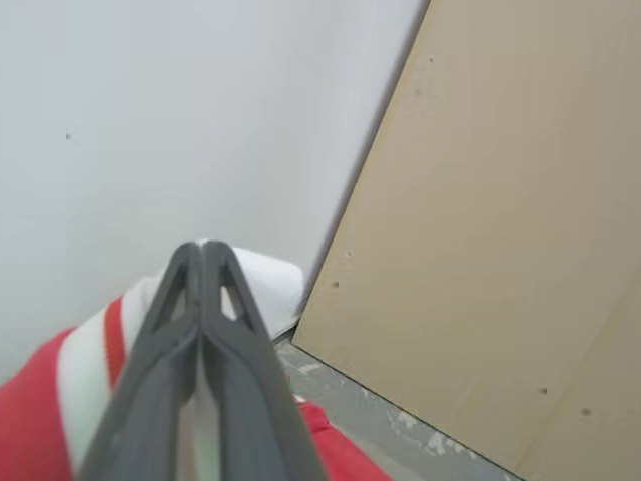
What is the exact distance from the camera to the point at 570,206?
0.81 metres

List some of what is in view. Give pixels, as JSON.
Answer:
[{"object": "beige board", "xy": [606, 163]}]

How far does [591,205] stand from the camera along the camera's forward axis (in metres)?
0.80

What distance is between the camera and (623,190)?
2.606ft

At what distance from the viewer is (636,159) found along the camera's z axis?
0.79m
